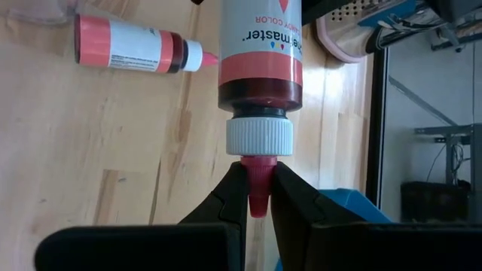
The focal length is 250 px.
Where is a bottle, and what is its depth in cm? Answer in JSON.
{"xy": [117, 44], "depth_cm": 17.8}
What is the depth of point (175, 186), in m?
0.229
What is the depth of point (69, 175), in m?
0.183
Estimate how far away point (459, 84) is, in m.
3.443
